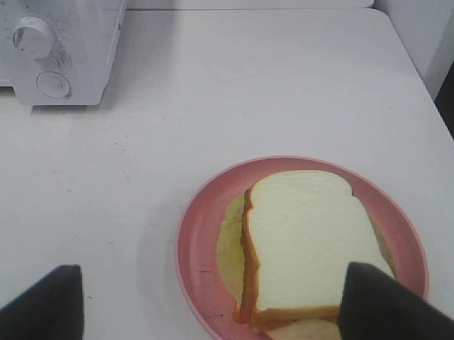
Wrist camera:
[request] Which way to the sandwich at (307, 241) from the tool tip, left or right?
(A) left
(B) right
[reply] B
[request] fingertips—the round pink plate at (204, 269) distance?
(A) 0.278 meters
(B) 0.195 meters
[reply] A
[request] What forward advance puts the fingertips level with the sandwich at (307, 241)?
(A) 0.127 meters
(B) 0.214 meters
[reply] B
